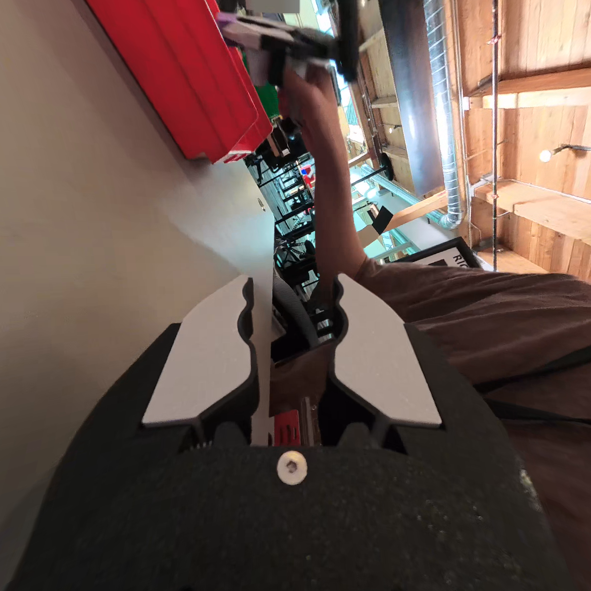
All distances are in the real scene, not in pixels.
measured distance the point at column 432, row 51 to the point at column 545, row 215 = 227.6 cm.
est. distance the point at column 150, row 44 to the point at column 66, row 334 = 30.6 cm.
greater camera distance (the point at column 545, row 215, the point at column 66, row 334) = The point at column 545, row 215.
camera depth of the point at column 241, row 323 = 9.4 cm.
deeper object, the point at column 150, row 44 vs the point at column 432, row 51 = The point at column 432, row 51.
